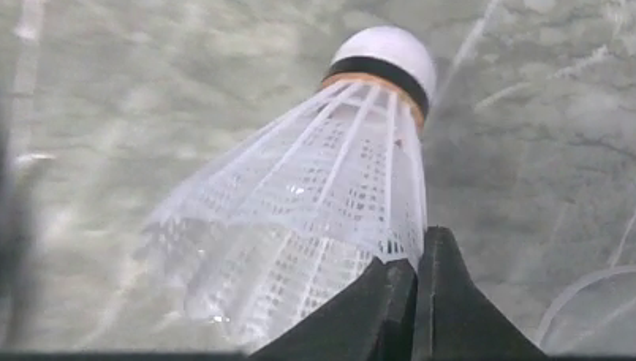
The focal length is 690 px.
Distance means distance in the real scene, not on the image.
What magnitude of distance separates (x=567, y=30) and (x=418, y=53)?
69 mm

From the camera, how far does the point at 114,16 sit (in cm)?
22.2

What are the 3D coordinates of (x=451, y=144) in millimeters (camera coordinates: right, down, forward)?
(43, -11, 215)

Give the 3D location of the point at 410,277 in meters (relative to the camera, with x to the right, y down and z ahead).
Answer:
(0.015, 0.016, 0.110)

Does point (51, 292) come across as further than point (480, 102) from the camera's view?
Yes

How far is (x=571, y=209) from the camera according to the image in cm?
21.3

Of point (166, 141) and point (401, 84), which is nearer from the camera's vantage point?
point (401, 84)

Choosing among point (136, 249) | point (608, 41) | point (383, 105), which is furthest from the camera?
point (136, 249)

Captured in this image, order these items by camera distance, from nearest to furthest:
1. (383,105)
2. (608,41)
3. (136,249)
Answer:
(383,105) < (608,41) < (136,249)

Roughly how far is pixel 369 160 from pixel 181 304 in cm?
10.9

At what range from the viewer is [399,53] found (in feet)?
0.537

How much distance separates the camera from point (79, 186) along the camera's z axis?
22.9 centimetres

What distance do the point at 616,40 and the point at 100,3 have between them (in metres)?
0.160

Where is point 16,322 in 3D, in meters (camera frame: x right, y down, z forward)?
(-0.092, 0.044, 0.236)

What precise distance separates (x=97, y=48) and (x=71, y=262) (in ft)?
0.219

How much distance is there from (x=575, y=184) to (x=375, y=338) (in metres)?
0.148

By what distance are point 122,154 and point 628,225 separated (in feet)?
0.533

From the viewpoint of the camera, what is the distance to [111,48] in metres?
0.223

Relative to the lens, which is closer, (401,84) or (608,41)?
(401,84)

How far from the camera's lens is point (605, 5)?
20.4 centimetres

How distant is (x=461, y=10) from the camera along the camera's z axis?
210 millimetres

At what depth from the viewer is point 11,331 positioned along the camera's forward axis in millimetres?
237

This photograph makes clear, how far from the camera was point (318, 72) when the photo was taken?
0.710 ft
